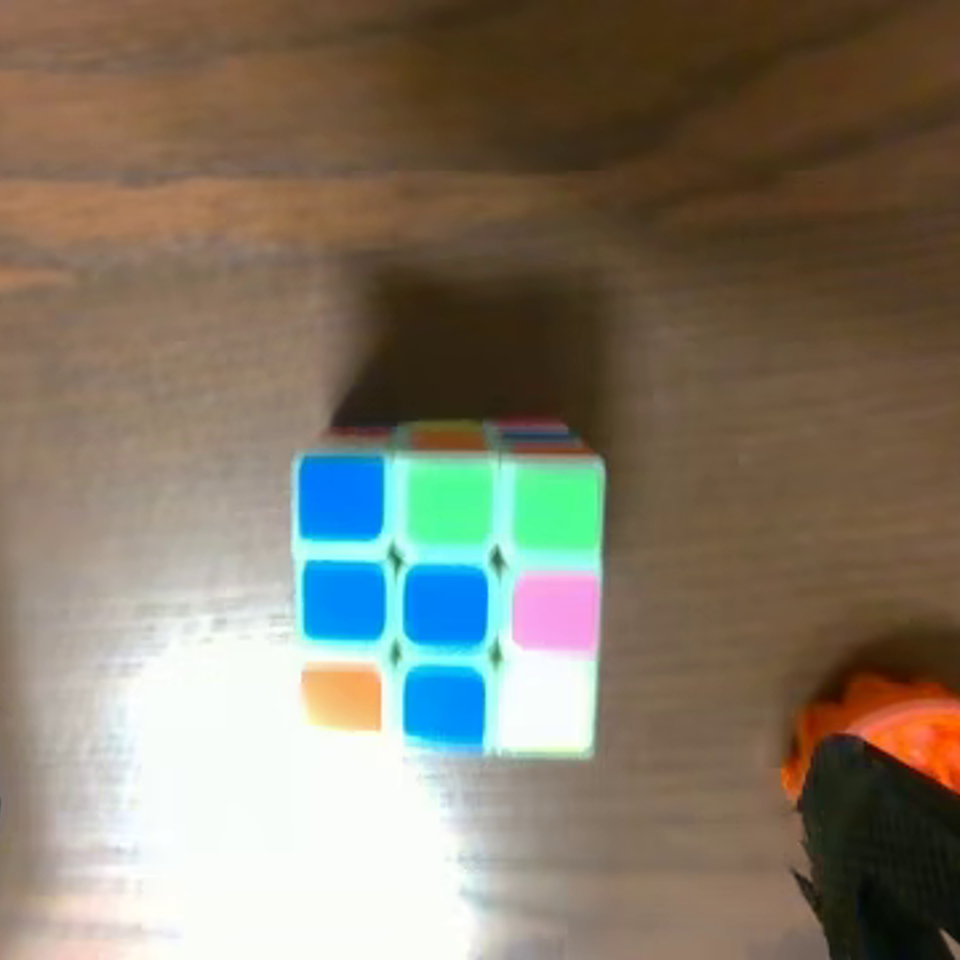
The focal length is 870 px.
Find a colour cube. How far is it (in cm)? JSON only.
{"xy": [446, 510], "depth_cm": 15.3}
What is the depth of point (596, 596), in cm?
15.4
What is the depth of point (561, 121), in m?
0.194
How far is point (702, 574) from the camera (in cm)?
20.9
